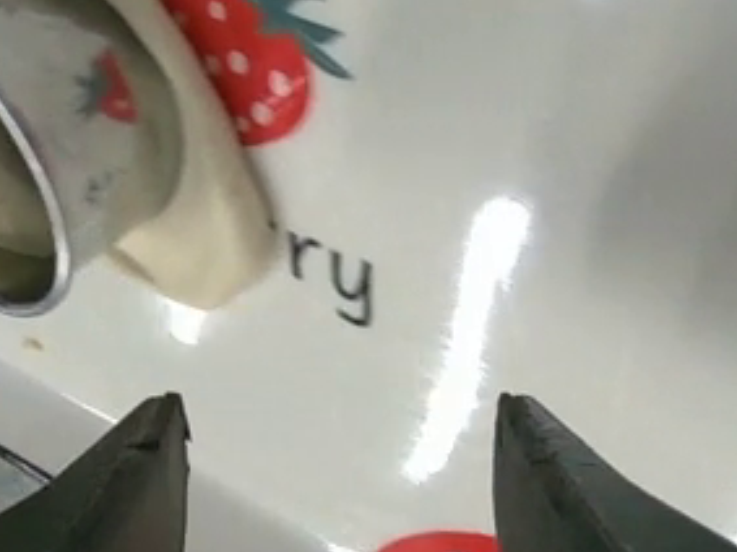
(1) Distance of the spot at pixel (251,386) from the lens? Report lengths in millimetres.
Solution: 240 mm
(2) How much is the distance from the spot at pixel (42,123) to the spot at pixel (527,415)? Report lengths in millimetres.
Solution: 91 mm
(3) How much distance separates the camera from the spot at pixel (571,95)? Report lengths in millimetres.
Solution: 152 mm
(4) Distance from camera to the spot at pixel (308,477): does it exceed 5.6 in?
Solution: Yes
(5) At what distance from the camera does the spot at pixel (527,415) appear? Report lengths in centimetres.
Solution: 13.3 cm
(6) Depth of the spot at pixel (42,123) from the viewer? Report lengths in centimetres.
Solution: 17.5 cm
